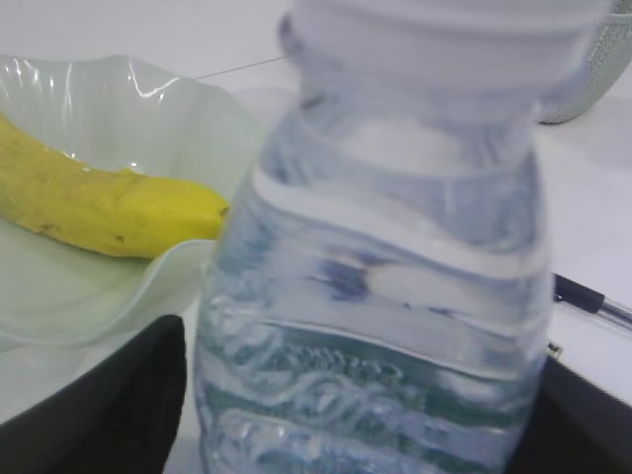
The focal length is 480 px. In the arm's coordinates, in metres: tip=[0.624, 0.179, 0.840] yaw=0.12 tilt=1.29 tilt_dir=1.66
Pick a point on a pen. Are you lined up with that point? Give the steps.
Pen: at (574, 293)
Spot straight below the gripper: below the picture
Error right in the picture ≈ 0.134 m
Error up in the picture ≈ 0.098 m
Picture right, in the arm's axes = (cos(yaw), sin(yaw)) = (cos(0.12), sin(0.12)) = (0.993, 0.120)
Picture up, in the arm's axes = (-sin(yaw), cos(yaw)) = (-0.120, 0.993)
Move = error right * picture right + error up * picture up = 0.134 * (0.993, 0.120) + 0.098 * (-0.120, 0.993) = (0.121, 0.113) m
New position = tip + move = (0.624, 0.179) + (0.121, 0.113) = (0.745, 0.292) m
Distance to move = sqrt(0.121^2 + 0.113^2) = 0.166 m
Lined up (within 0.02 m)? 0.166 >= 0.02, so no
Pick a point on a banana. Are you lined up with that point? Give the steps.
Banana: at (125, 212)
Spot straight below the gripper: below the picture
Error right in the picture ≈ -0.083 m
Error up in the picture ≈ 0.094 m
Picture right, in the arm's axes = (cos(yaw), sin(yaw)) = (cos(0.12), sin(0.12)) = (0.993, 0.120)
Picture up, in the arm's axes = (-sin(yaw), cos(yaw)) = (-0.120, 0.993)
Move = error right * picture right + error up * picture up = -0.083 * (0.993, 0.120) + 0.094 * (-0.120, 0.993) = (-0.094, 0.083) m
New position = tip + move = (0.624, 0.179) + (-0.094, 0.083) = (0.530, 0.262) m
Distance to move = sqrt((-0.094)^2 + 0.083^2) = 0.125 m
Lined up (within 0.02 m)? 0.125 >= 0.02, so no
